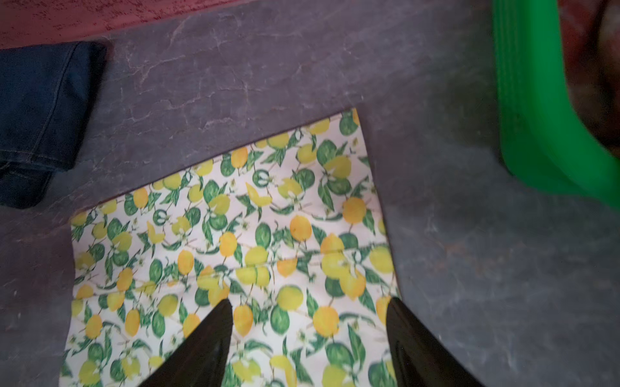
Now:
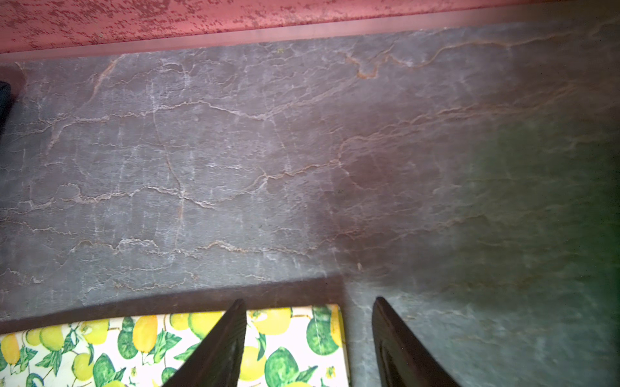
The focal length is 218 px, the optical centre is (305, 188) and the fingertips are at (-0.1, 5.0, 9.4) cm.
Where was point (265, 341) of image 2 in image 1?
[315, 138]
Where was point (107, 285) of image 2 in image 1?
[200, 150]
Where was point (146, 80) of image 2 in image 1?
[209, 28]
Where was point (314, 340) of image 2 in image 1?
[344, 128]
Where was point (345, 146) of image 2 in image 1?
[346, 39]
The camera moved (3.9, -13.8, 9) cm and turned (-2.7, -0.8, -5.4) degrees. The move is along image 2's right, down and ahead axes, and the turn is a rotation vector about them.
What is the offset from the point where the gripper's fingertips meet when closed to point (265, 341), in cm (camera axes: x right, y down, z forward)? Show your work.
Same point in image 1: (315, 138)
Lens distortion: small
Without the rotation = (315, 138) rotated by (2.7, 0.8, 5.4) degrees = (323, 128)
Shift in y = 128 - 341 = -213 px
Pixels from centre = 128 - 188 = -60 px
Depth = (focal length · move down - pixels from centre · move ahead) / shift = (218 · (-13.8) - (-60) · 9) / (-213) = (-3008.4 - (-540)) / (-213) = -2468.4 / (-213) = 11.6 cm
Right of the camera ≈ -2.1 cm
Down from the camera ≈ 7.6 cm
From the fingertips = (right, down, depth) - fingertips = (-2.1, 7.6, 11.6) - (-0.1, 5.0, 9.4) = (-2.0, 2.6, 2.2) cm
Between the fingers? no
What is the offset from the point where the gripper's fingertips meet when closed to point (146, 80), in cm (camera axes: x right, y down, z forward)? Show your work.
Same point in image 1: (209, 28)
Lens distortion: small
Without the rotation = (209, 28) rotated by (2.7, 0.8, 5.4) degrees = (225, 4)
Shift in x = 225 - 146 = 79 px
Pixels from centre = 225 - 305 = -80 px
Depth = (focal length · move right - pixels from centre · move ahead) / shift = (218 · 3.9 - (-80) · 9) / 79 = (850.2 - (-720)) / 79 = 1570.2 / 79 = 19.9 cm
Right of the camera ≈ -14.6 cm
Down from the camera ≈ -9.3 cm
From the fingertips = (right, down, depth) - fingertips = (-14.6, -9.3, 19.9) - (-0.1, 5.0, 9.4) = (-14.5, -14.3, 10.5) cm
Between the fingers? no
